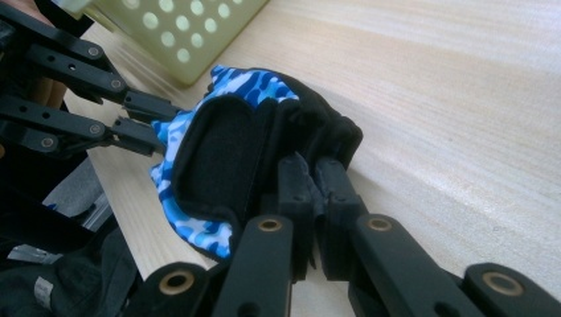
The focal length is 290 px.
* **the point at (406, 157) depth (from camera):** 4.8 inches
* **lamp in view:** NO
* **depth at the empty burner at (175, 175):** no empty burner in view
* **pixel of the pale yellow perforated basket:** (179, 27)
